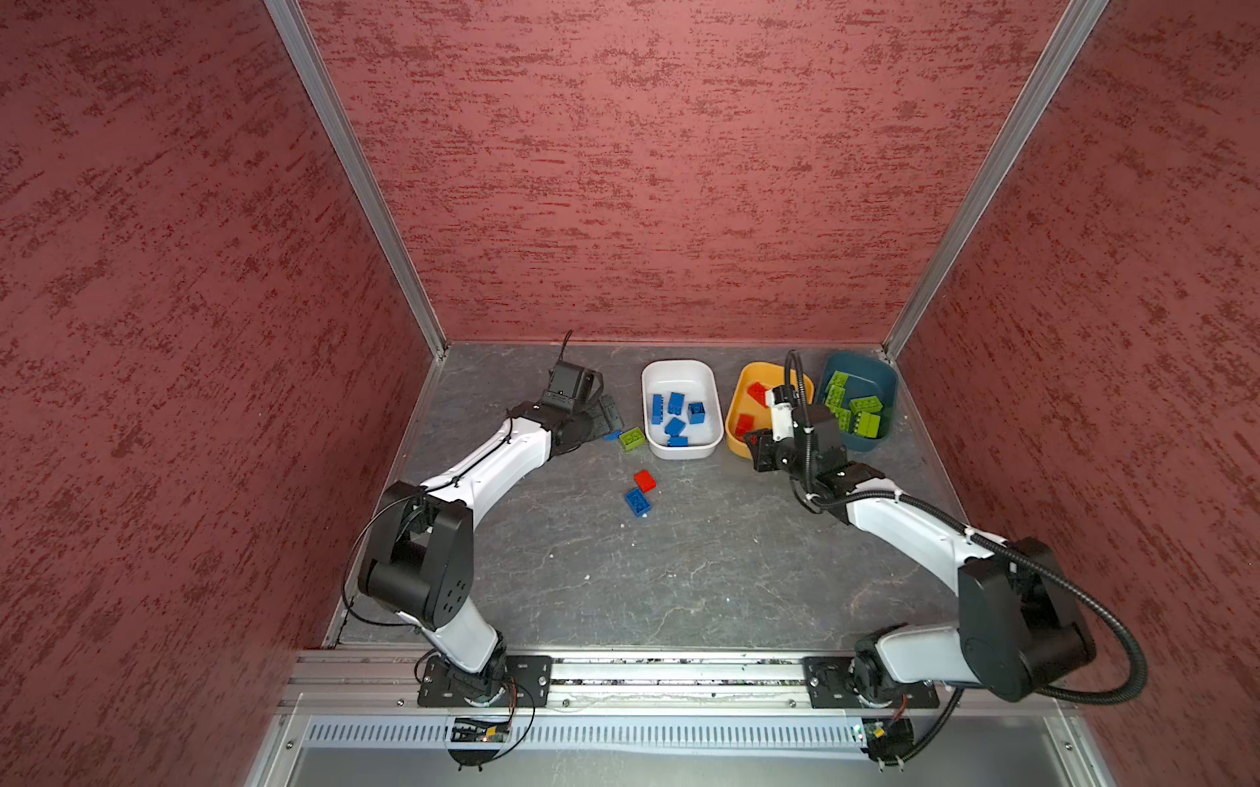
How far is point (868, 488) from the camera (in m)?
0.61
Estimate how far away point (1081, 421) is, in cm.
73.6
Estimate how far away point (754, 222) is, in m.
0.99
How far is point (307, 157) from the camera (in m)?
0.79
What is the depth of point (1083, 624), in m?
0.44
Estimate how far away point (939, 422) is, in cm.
109.3
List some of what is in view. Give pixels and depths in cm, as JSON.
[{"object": "green lego brick", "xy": [839, 383], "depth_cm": 113.6}, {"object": "green lego brick on side", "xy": [867, 425], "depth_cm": 104.4}, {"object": "green lego brick flat", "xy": [867, 404], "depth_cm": 109.8}, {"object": "aluminium front rail", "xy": [325, 681], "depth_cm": 77.0}, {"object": "white slotted cable duct", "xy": [786, 730], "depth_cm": 72.0}]
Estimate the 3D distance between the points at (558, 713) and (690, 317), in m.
0.87
